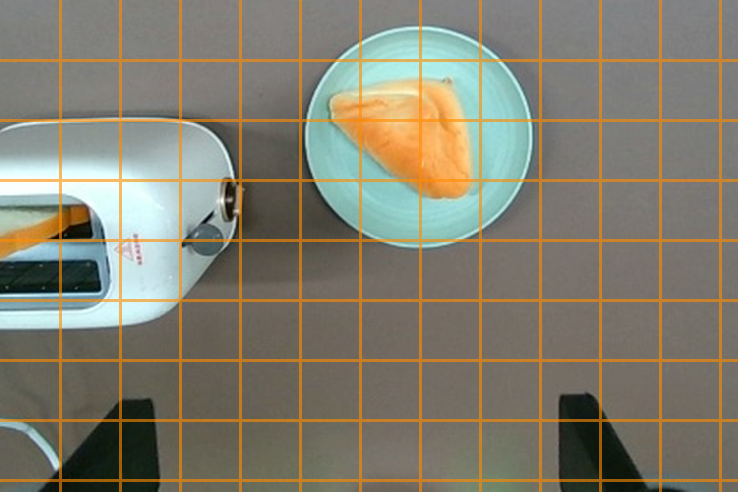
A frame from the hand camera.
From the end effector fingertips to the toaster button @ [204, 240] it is 37.0 cm.
